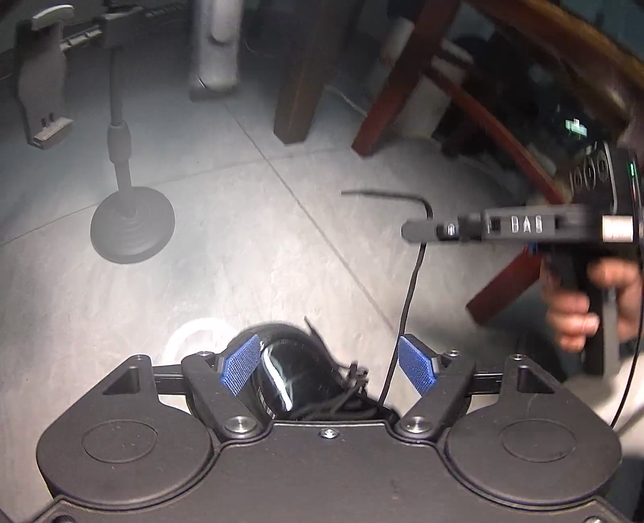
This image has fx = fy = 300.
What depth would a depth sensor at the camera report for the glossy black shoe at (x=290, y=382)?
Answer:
About 21.7cm
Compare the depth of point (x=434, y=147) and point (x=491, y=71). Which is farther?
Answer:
Point (x=434, y=147)
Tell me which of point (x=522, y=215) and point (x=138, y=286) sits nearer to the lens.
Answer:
Point (x=522, y=215)
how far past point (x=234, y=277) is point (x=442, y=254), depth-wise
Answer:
About 16.2cm
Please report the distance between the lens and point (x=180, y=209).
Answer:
About 35.0cm
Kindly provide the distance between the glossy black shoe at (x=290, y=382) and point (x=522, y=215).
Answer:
About 20.0cm
